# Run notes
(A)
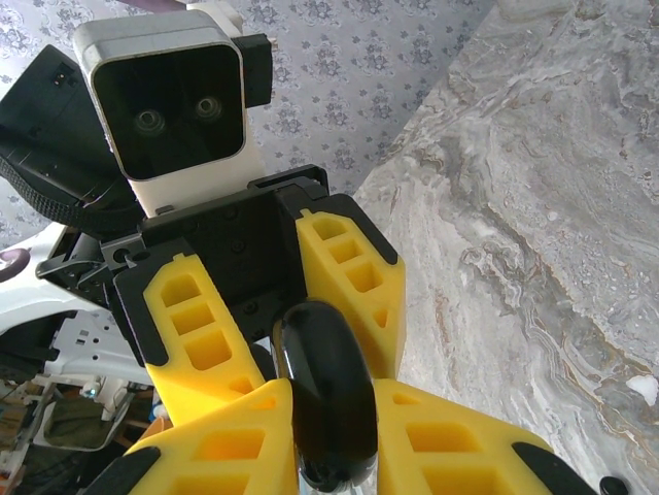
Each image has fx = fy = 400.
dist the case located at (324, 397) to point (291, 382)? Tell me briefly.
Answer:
Just about 9 mm.
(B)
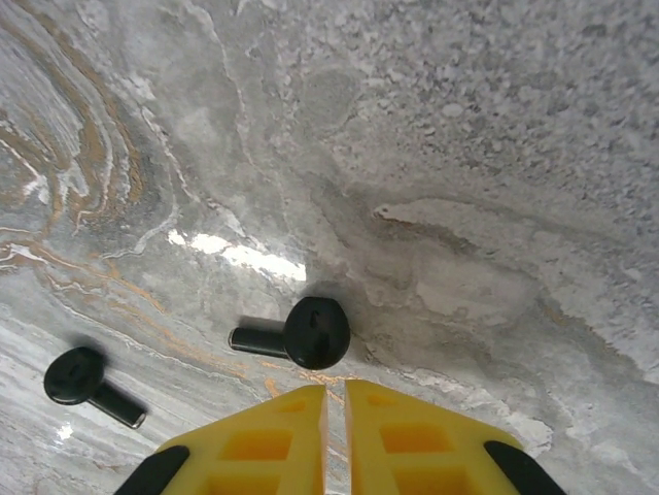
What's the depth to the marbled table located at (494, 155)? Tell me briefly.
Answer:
Estimated at 75 mm.
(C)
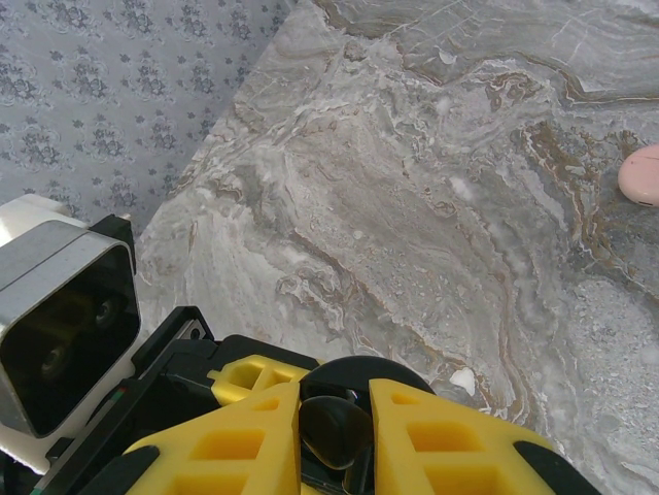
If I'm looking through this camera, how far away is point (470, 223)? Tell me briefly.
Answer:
Somewhere near 375 mm.
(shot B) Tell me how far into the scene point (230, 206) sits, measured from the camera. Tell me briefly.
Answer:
I'd say 92 mm.
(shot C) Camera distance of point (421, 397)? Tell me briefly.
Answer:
Depth: 80 mm.
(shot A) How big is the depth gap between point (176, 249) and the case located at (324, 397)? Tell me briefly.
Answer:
About 53 mm.
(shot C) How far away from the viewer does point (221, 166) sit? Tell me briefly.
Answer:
It's roughly 601 mm from the lens.
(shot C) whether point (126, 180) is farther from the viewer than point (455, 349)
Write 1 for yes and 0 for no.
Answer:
1
